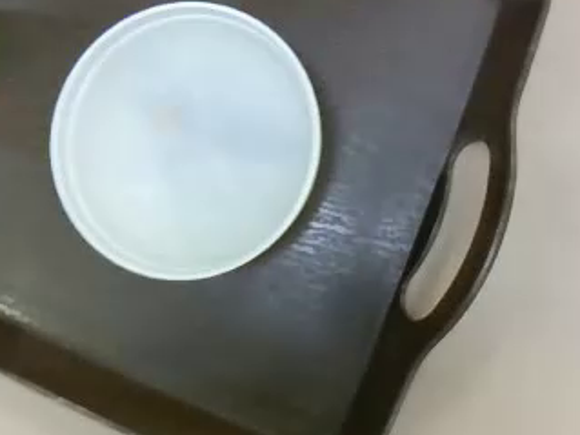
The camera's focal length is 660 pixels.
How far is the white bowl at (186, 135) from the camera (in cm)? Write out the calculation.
True size ≈ 11.4 cm
Opposite edges: (185, 2), (185, 279)
Apparent size = 279 - 2 = 277 px
Distance from the camera = focal length · true size / apparent size = 660 · 11.4 / 277 = 27.2 cm
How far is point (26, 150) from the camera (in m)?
0.324
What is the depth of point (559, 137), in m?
0.288
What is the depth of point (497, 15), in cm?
28.2
